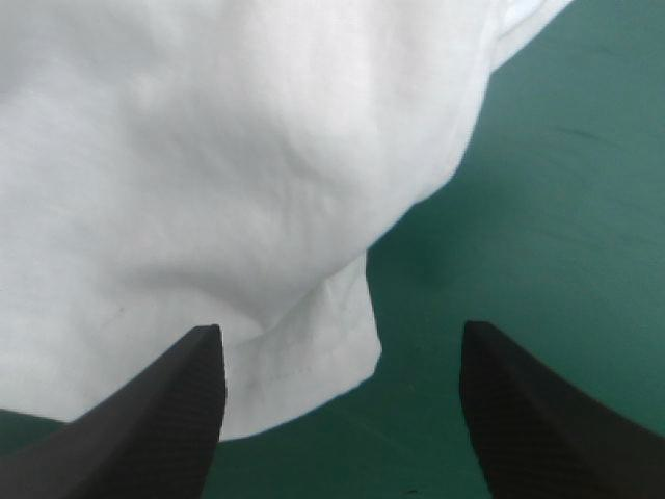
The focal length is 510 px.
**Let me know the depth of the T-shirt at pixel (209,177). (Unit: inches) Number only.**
5

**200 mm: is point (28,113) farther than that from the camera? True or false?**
False.

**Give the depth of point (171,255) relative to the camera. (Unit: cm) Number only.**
14

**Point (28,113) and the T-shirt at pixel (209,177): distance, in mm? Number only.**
50

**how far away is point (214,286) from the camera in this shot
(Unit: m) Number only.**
0.14

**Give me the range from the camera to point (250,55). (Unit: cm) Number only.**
12

